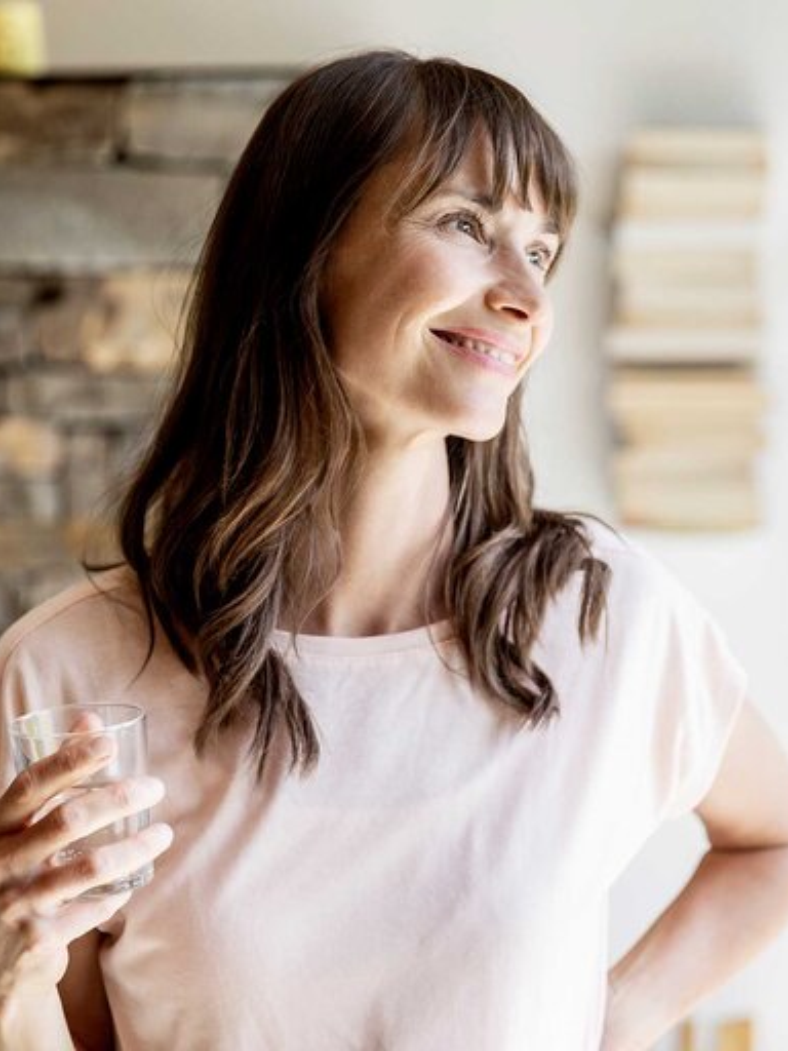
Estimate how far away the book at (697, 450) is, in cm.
296.5
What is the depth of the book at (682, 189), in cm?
292.2
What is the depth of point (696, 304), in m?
2.95
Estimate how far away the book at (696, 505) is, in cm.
296.7
